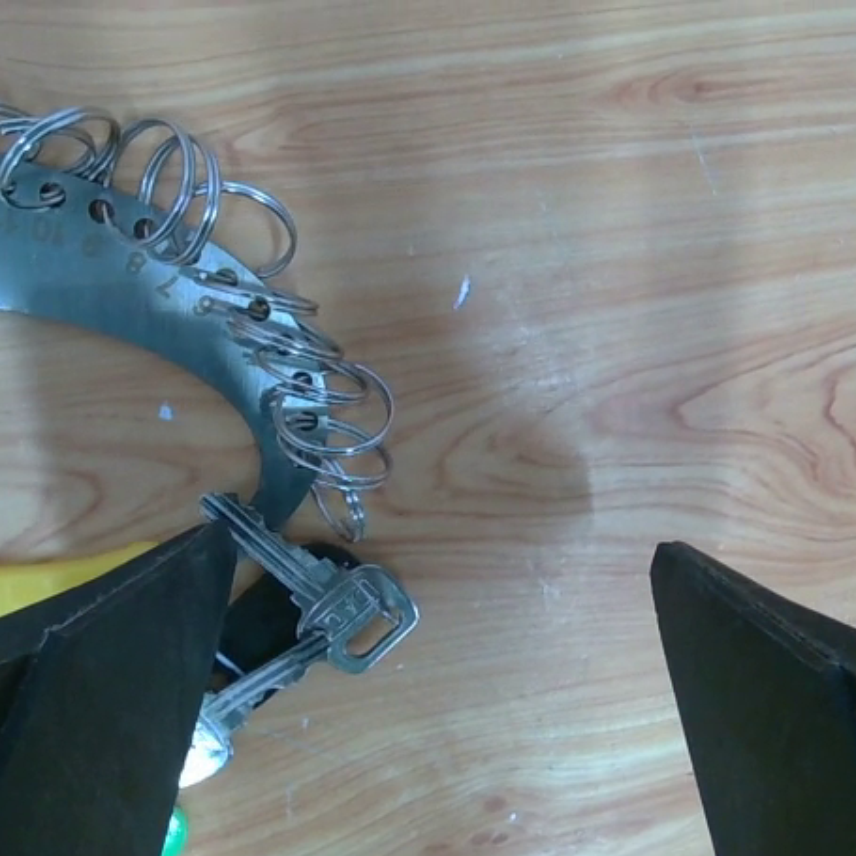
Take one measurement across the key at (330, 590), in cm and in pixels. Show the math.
Actual span: about 4.6 cm
Edges: (247, 507), (388, 648)
Apparent span = sqrt((388 - 247)^2 + (648 - 507)^2) = 199 px
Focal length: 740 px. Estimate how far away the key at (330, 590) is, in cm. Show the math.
Distance from the camera = focal length * actual span / apparent span = 740 * 4.6 / 199 = 17.1 cm
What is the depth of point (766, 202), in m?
0.159
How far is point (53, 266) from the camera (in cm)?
13.2
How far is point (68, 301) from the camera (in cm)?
13.5
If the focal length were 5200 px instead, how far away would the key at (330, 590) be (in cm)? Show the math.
Distance from the camera = focal length * actual span / apparent span = 5200 * 4.6 / 199 = 120.2 cm
